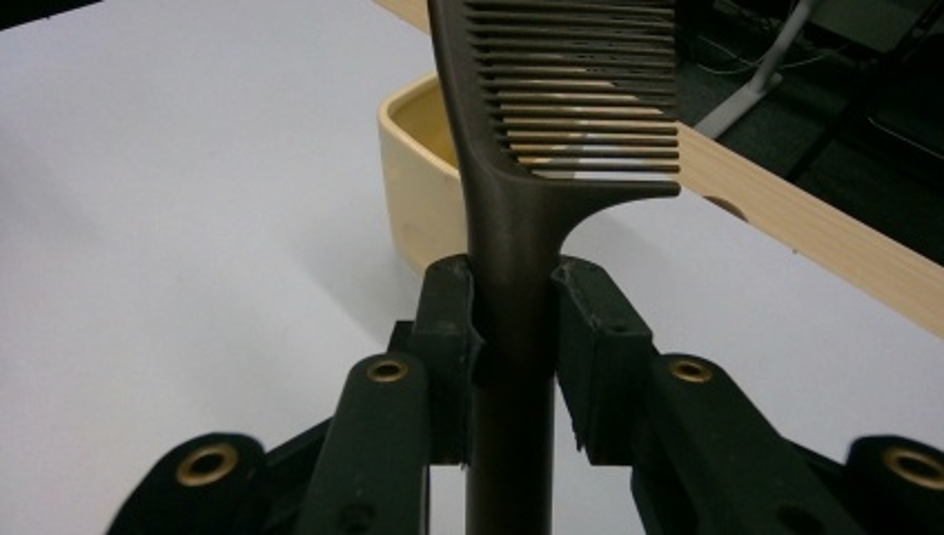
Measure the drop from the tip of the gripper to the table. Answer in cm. 16.0 cm.
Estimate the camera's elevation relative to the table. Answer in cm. 25.6 cm.
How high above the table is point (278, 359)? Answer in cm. 0.0 cm.
